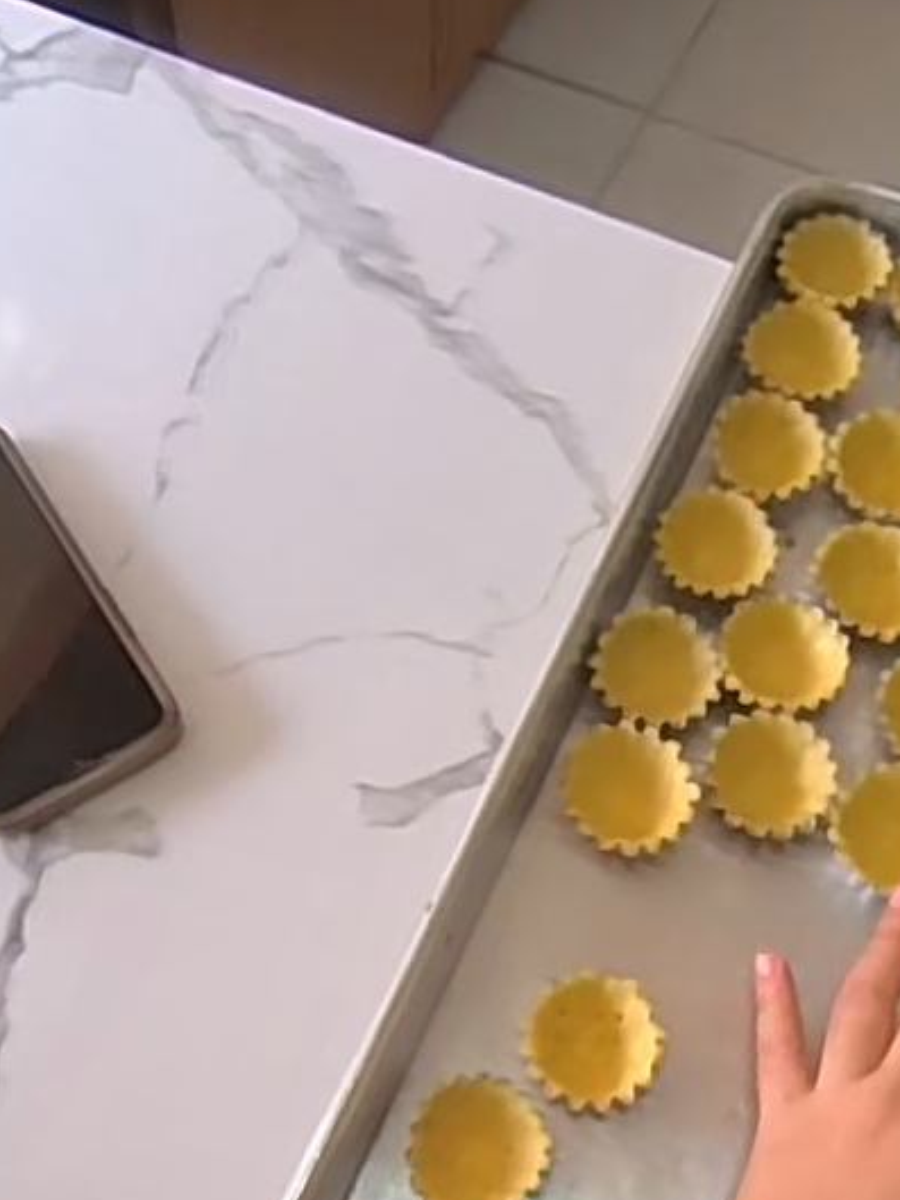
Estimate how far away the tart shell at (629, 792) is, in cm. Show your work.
Opposite edges: (560, 791), (700, 791)
Real size ≈ 4.9 cm
Size in pixels = 700 - 560 = 140 px
Focal length ≈ 1400 px
Distance = focal length × real size / size in pixels = 1400 × 4.9 / 140 = 49.0 cm
